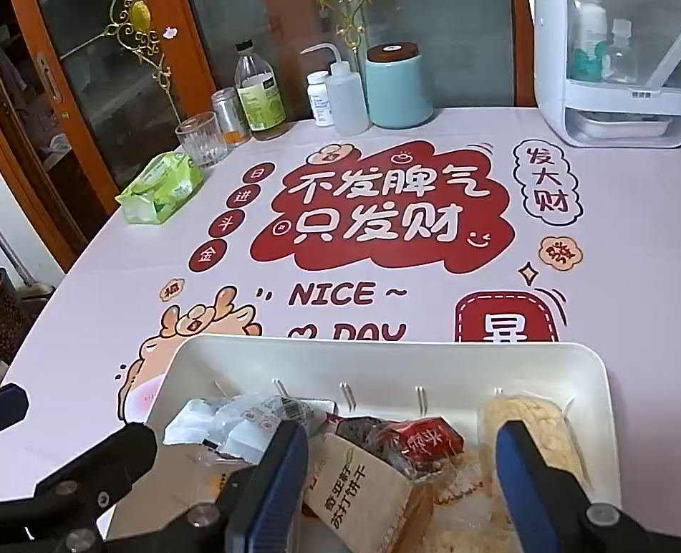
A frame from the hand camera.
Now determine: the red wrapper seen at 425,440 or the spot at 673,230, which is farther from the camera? The spot at 673,230.
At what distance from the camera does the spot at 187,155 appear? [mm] About 701 mm.
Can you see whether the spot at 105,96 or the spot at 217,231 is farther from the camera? The spot at 105,96.
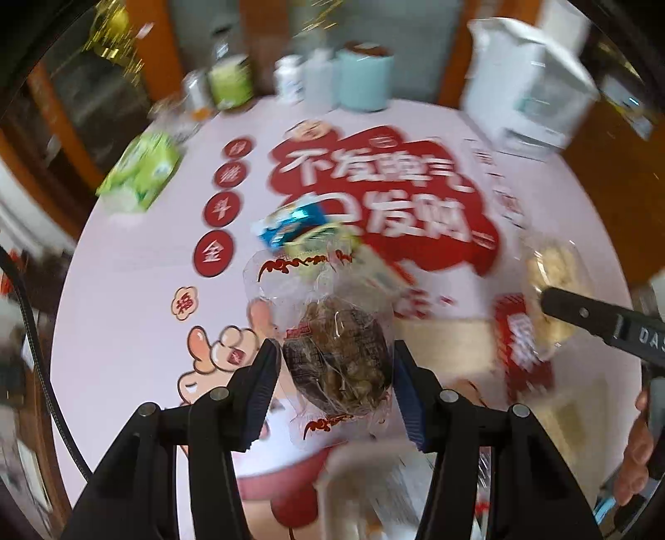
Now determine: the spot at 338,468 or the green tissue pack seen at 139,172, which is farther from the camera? The green tissue pack seen at 139,172.
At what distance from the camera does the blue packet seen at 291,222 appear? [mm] About 266 mm.
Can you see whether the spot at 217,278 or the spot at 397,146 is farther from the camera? The spot at 397,146.
